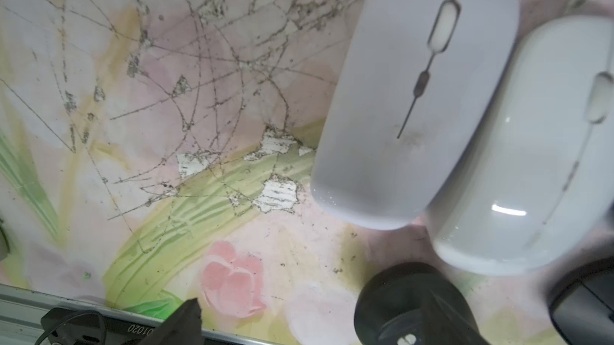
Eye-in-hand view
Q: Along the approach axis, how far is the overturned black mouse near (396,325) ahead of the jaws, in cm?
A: 1.7
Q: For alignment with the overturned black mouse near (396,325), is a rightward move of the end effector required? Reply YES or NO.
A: YES
